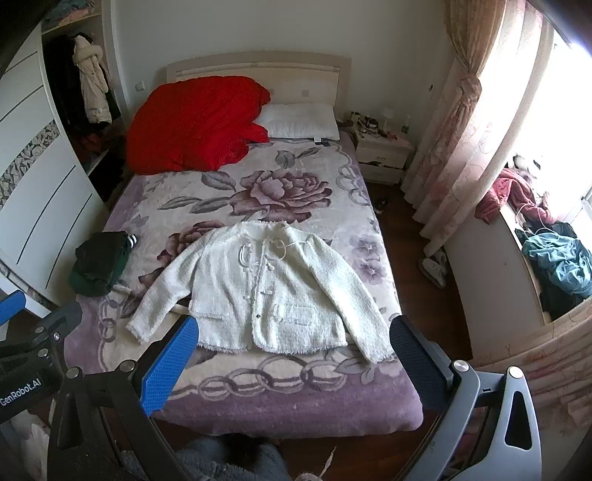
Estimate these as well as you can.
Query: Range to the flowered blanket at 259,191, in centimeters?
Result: 110.4 cm
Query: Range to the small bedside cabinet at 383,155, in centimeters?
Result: 164.6 cm
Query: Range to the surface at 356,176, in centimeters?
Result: 124.1 cm
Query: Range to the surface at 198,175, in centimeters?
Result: 115.1 cm
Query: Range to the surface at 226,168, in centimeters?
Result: 119.8 cm
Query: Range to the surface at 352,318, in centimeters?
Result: 76.8 cm
